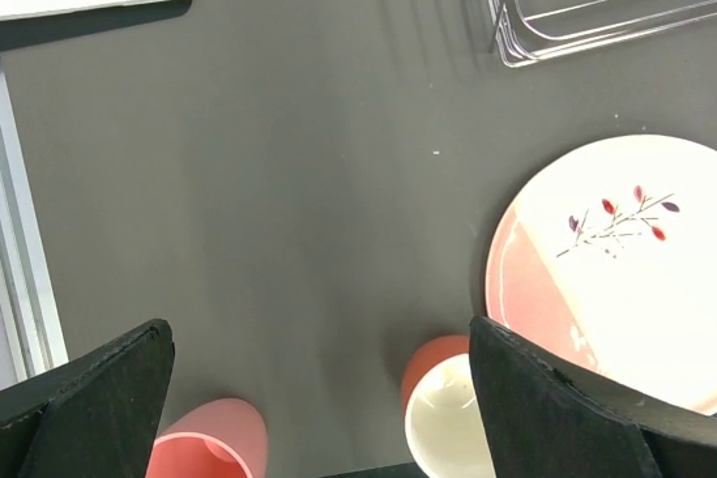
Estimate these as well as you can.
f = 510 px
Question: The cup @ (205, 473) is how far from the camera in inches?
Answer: 14.4 in

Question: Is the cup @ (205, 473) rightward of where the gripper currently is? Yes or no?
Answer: no

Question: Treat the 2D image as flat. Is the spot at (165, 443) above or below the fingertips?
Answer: below

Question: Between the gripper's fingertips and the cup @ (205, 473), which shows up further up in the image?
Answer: the gripper's fingertips

